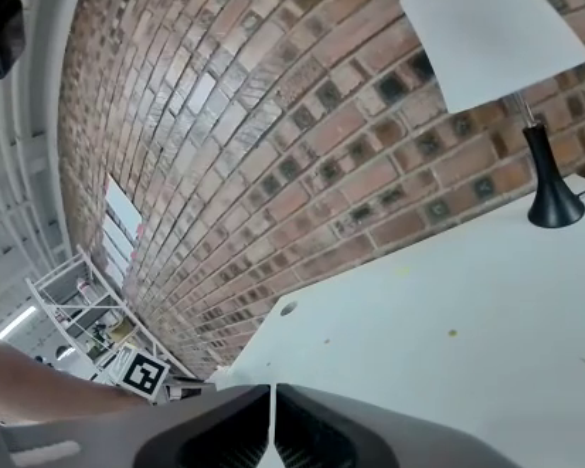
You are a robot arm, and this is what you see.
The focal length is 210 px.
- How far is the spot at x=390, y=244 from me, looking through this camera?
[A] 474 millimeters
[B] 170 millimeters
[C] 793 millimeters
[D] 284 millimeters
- A
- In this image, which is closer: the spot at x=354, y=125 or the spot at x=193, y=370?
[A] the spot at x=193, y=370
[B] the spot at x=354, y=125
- B
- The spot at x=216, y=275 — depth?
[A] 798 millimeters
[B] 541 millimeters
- A
